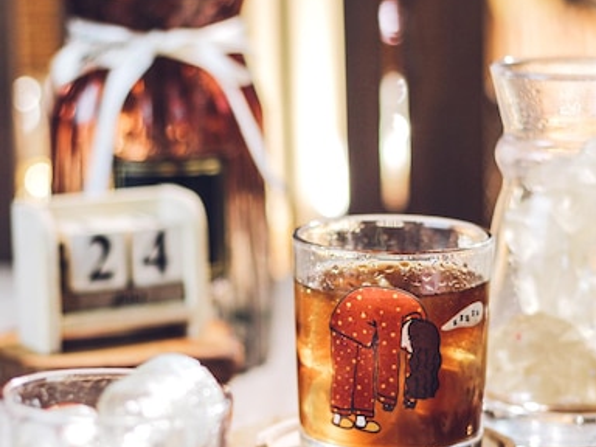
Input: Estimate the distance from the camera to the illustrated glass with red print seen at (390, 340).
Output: Around 1.07m
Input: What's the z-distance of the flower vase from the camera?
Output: Around 1.38m
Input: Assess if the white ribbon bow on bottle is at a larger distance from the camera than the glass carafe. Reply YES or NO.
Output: YES
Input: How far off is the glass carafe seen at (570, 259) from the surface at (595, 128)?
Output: Around 0.06m
